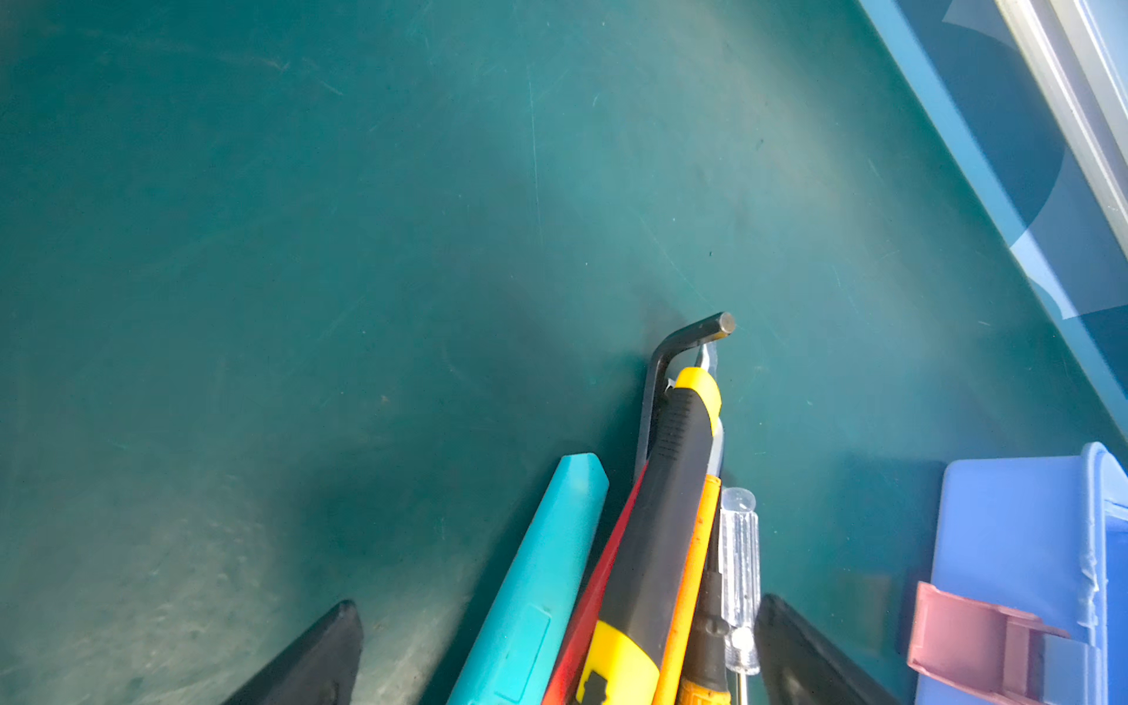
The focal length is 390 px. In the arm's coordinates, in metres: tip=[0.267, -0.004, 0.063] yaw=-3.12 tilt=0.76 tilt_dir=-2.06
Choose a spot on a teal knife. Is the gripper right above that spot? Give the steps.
Teal knife: at (536, 580)
Going straight down, the gripper lands at: (490, 556)
Offset right in the image ≈ 0.012 m
Offset up in the image ≈ -0.005 m
Image right, in the arm's axes = (cos(yaw), sin(yaw)) = (cos(-3.12), sin(-3.12)) = (-1.000, -0.022)
Image up, in the arm's axes = (-sin(yaw), cos(yaw)) = (0.022, -1.000)
Move = offset right × image right + offset up × image up = 0.012 × (-1.000, -0.022) + (-0.005) × (0.022, -1.000) = (-0.012, 0.005) m
New position = tip + move = (0.267, -0.004) + (-0.012, 0.005) = (0.255, 0.001) m
Length of the move = √((-0.012)² + 0.005²) = 0.013 m
Lined up (within 0.02 m)? 0.013 < 0.02, so yes
